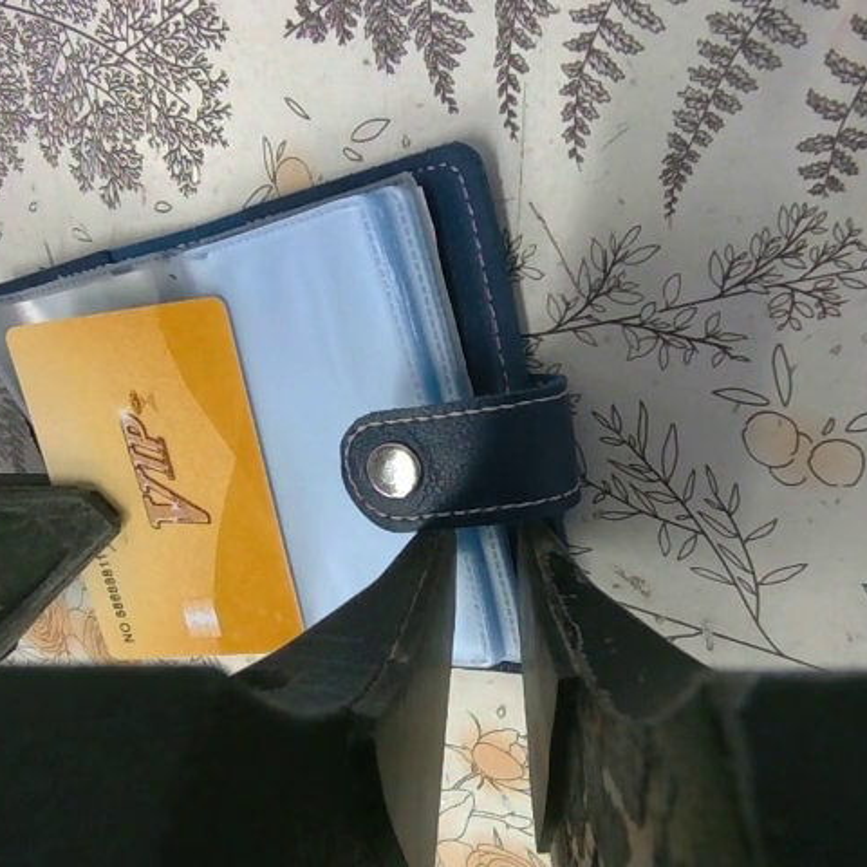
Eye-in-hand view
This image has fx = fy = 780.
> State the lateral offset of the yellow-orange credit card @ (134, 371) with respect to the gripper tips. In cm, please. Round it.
Left 8 cm
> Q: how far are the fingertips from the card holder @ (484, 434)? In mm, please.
Approximately 31 mm
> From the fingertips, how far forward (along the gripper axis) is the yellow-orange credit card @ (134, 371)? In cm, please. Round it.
Approximately 4 cm
